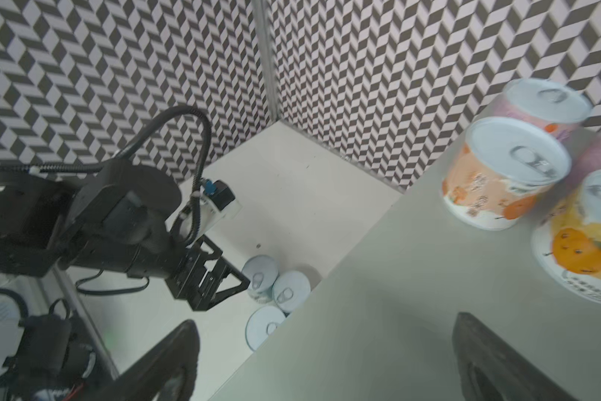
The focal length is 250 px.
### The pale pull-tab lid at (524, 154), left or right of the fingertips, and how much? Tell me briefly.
Around 6.6 inches right.

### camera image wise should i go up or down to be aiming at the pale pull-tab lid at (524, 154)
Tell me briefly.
Up, in the camera frame.

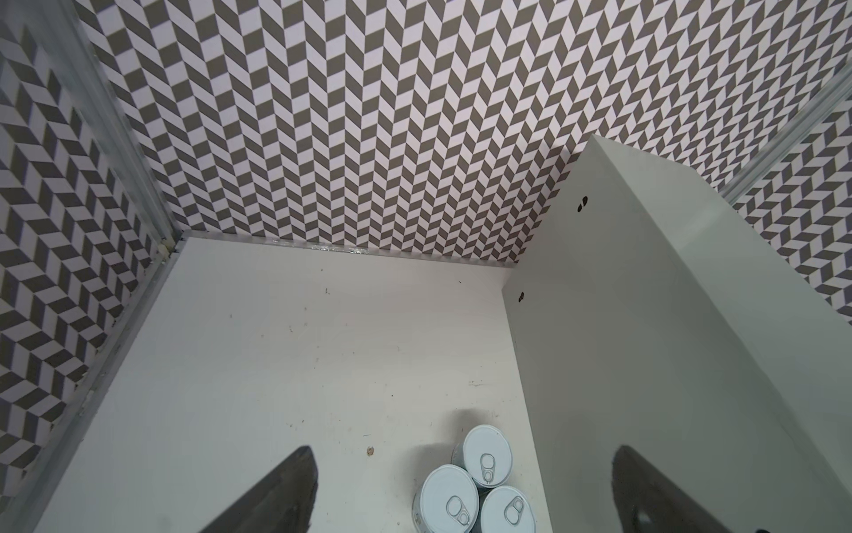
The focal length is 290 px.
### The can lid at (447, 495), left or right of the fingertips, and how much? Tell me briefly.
Around 0.4 inches left.

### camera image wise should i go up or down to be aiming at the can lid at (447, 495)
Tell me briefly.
Down, in the camera frame.

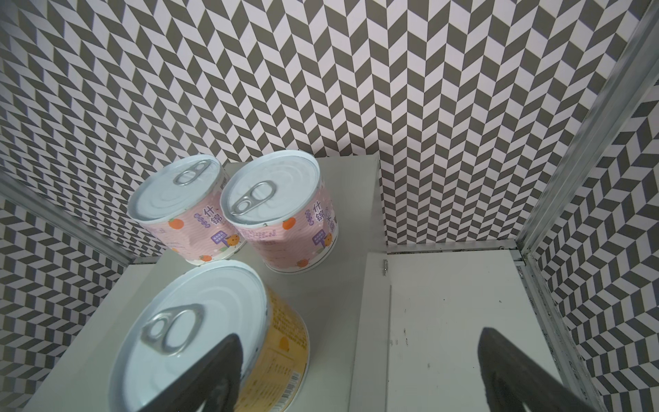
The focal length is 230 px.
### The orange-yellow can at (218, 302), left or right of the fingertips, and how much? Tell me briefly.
Around 2.7 inches left.

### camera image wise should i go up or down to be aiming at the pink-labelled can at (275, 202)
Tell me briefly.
Up, in the camera frame.

